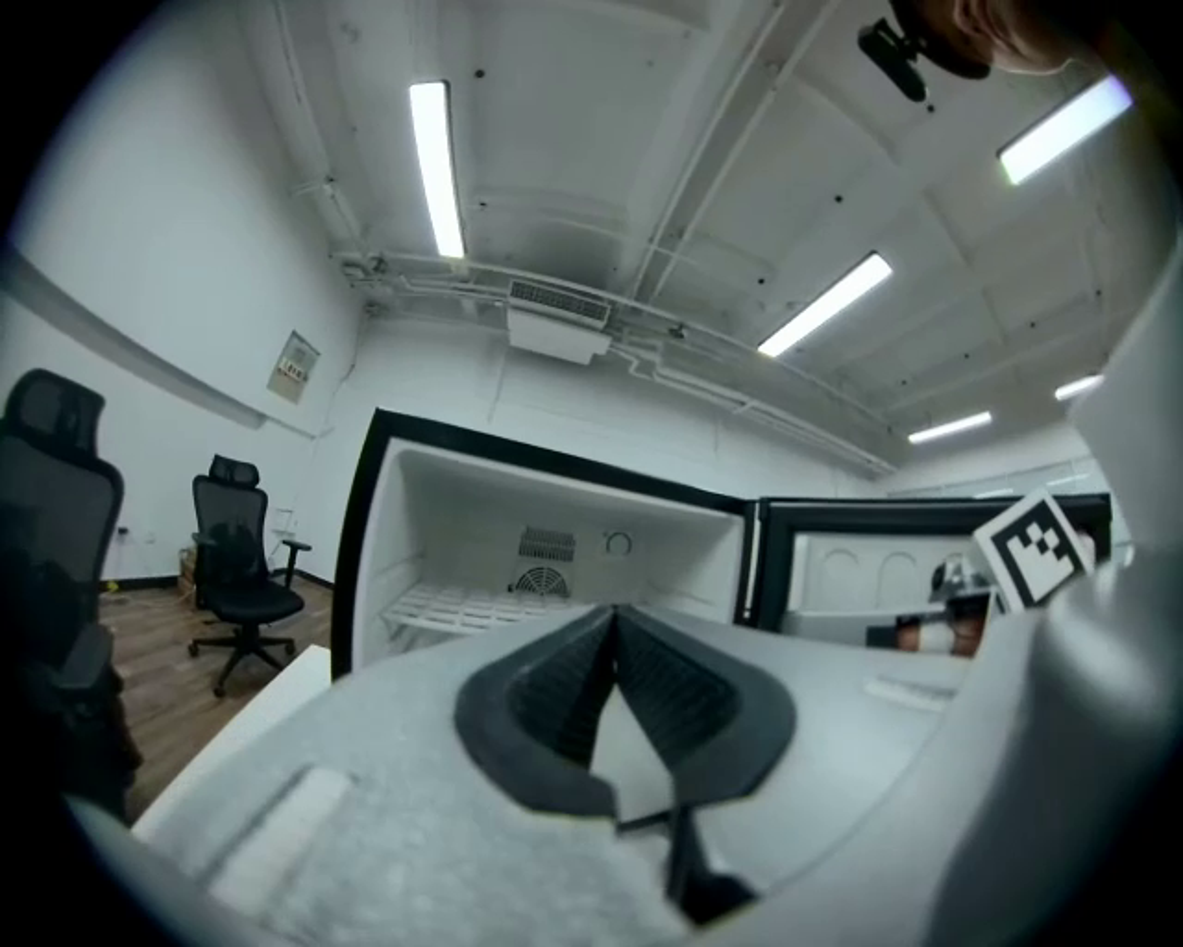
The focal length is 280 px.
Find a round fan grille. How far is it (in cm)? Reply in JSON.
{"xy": [538, 583], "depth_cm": 42.6}
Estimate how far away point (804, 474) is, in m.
3.456
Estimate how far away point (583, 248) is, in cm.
208.3
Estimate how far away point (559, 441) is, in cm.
279.1
